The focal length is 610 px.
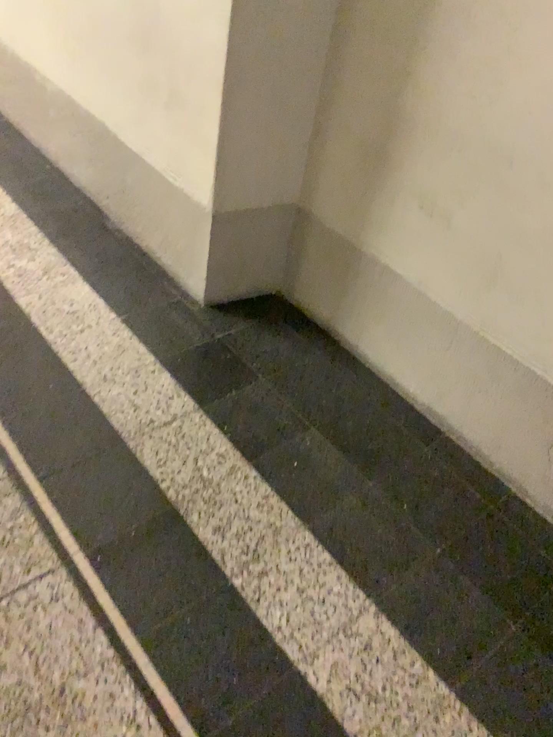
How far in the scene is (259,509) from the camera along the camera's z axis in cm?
132

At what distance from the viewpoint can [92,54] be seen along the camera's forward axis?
1.84 m

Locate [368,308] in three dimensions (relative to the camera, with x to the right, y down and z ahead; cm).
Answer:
(25, -14, 165)

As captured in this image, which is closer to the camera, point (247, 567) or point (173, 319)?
point (247, 567)

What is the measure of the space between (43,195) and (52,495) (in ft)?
4.17

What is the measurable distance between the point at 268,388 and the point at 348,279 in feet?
1.24

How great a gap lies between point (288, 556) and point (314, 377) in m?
0.54

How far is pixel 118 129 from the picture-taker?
186 cm

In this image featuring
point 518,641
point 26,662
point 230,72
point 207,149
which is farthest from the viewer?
point 207,149

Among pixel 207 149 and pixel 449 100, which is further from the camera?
pixel 207 149

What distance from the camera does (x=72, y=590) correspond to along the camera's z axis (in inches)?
44.2

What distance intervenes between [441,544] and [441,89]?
0.96 m

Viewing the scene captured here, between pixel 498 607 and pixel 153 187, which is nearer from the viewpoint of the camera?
pixel 498 607

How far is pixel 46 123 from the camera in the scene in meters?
2.26

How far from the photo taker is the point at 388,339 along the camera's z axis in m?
1.63

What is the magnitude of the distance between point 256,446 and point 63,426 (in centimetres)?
44

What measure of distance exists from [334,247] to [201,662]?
3.52ft

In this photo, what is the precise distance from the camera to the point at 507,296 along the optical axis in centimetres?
130

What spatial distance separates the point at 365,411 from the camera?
1.58 meters

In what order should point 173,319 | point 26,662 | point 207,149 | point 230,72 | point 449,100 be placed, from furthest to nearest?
1. point 173,319
2. point 207,149
3. point 230,72
4. point 449,100
5. point 26,662

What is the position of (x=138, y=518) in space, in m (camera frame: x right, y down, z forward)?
(-0.28, 0.32, 1.25)

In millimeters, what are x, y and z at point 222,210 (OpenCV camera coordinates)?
(-142, -399, 1620)

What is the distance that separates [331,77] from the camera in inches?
58.3
